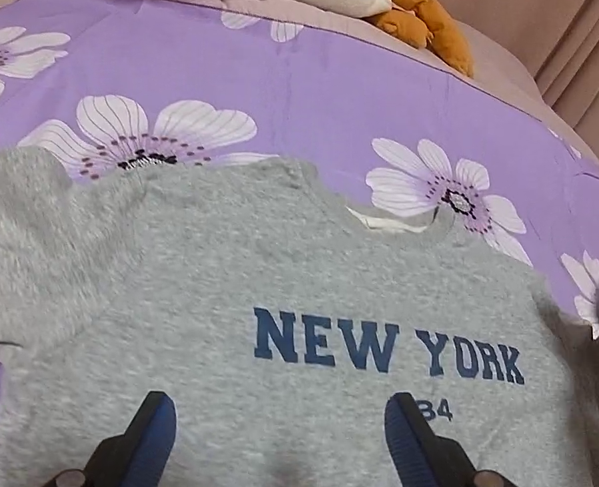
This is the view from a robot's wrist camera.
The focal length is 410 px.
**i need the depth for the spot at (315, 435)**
about 19.2 cm

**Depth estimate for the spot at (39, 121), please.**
about 28.2 cm

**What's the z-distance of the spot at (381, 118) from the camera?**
about 51.5 cm

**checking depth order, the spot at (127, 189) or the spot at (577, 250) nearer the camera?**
the spot at (127, 189)

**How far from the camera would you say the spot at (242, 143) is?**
about 35.9 cm

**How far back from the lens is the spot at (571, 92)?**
about 129.3 cm

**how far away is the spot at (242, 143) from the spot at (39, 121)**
about 18.1 cm

